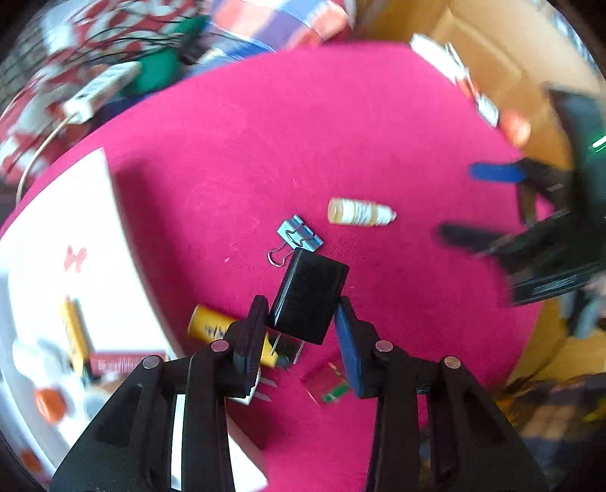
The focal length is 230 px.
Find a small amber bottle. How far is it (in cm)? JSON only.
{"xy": [360, 213], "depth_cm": 18.8}
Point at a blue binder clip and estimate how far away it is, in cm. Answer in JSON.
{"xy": [299, 232], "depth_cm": 18.0}
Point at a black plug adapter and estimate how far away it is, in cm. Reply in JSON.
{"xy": [309, 295], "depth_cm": 11.4}
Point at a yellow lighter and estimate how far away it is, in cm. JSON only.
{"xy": [212, 325], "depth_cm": 15.2}
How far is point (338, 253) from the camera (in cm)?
19.3
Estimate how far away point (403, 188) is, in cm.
22.6
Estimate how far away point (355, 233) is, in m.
0.201
